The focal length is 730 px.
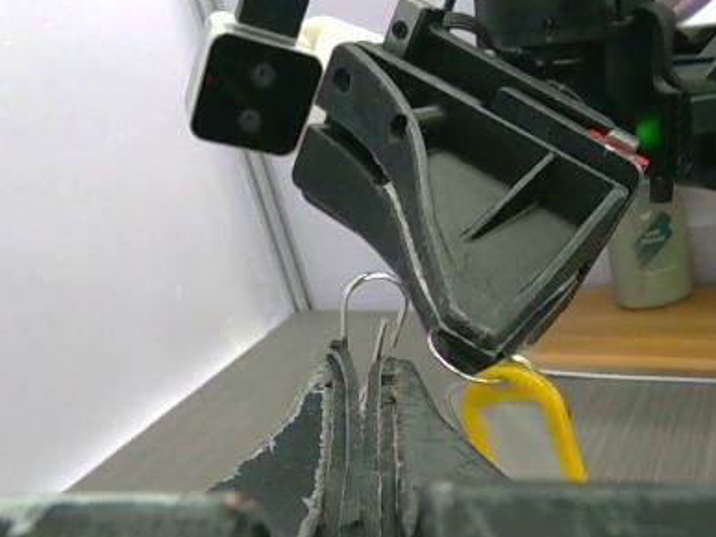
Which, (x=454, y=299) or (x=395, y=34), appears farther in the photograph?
(x=395, y=34)

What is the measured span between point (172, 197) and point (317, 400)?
0.886 m

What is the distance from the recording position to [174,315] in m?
0.955

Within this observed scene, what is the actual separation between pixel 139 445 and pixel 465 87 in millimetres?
725

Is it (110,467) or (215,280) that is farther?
(215,280)

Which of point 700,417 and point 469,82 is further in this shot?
point 700,417

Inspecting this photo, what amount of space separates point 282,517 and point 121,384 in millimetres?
869

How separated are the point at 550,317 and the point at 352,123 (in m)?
0.086

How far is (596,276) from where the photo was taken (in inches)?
33.80

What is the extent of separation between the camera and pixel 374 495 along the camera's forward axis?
0.081 meters

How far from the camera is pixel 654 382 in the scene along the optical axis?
66.7 cm

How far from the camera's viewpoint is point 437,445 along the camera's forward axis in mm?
94

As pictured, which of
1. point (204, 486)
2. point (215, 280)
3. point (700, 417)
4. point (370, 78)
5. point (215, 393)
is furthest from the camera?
point (215, 280)

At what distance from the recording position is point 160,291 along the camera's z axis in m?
0.938

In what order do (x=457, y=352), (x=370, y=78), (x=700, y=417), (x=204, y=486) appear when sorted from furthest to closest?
(x=204, y=486), (x=700, y=417), (x=370, y=78), (x=457, y=352)

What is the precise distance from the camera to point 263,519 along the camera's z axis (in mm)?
35

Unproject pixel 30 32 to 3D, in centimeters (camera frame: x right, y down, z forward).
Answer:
(-35.9, -25.9, 81.3)

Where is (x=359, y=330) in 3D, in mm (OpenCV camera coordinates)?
(3, 84, 984)

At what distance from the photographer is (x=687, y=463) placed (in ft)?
1.811

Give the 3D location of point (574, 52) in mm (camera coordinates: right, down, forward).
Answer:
(85, -85, 284)

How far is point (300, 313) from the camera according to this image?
43.24 inches

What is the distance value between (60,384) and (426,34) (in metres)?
0.716

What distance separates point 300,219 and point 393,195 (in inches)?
34.68
